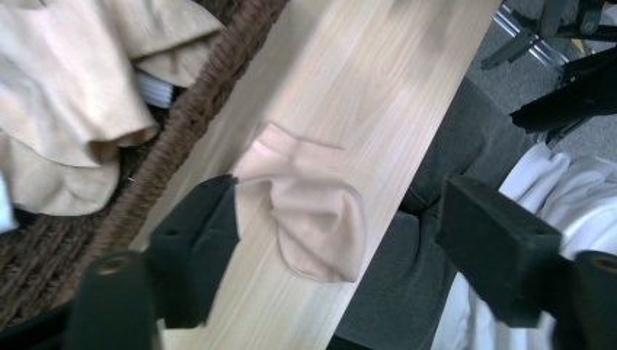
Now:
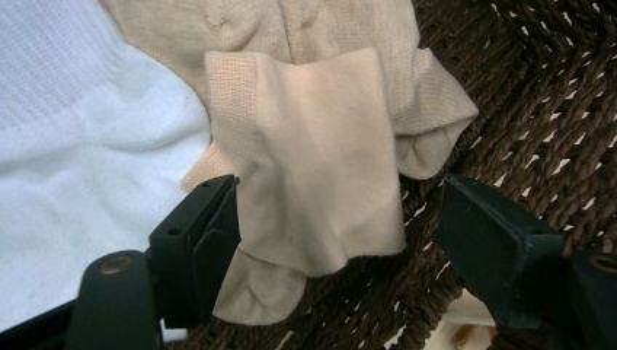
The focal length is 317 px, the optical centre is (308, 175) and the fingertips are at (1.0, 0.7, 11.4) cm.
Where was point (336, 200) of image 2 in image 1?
[87, 100]
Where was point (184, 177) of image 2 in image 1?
out of view
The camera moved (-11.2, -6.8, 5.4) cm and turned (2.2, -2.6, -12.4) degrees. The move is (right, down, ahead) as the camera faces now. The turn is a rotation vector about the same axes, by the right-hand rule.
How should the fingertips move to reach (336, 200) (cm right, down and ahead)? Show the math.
Same point in image 1: (87, 100)
Lens distortion: small
With the camera's turn undone = (87, 100) rotated by (-2.2, 2.6, 12.4) degrees = (129, 72)
Parallax in x = 129 - 336 = -207 px
Pixels from centre = 129 - 308 = -179 px
Depth = (focal length * move right - pixels from centre * move ahead) / parallax = (317 * (-11.2) - (-179) * 5.4) / (-207) = (-3550.4 - (-966.6)) / (-207) = -2583.8 / (-207) = 12.5 cm
Right of the camera = (x - centre x) * depth / focal length = (336 - 308) * 12.5 / 317 = 1.1 cm
Down from the camera = (y - centre y) * depth / focal length = (200 - 175) * 12.5 / 317 = 1.0 cm
Offset = (right, down, depth) - fingertips = (1.1, 1.0, 12.5) - (1.0, 0.7, 11.4) = (0.1, 0.3, 1.1) cm
Is that point where the fingertips would close? maybe
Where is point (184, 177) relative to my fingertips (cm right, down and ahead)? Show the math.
Same point in image 1: out of view, so can't triangulate
Depth ~ 13.4 cm
Right of the camera = (x - centre x) * depth / focal length = (184 - 308) * 13.4 / 317 = -5.2 cm
Down from the camera = (y - centre y) * depth / focal length = (177 - 175) * 13.4 / 317 = 0.1 cm
Offset = (right, down, depth) - fingertips = (-5.2, 0.1, 13.4) - (1.0, 0.7, 11.4) = (-6.2, -0.6, 2.0) cm
Is that point where the fingertips would close? no
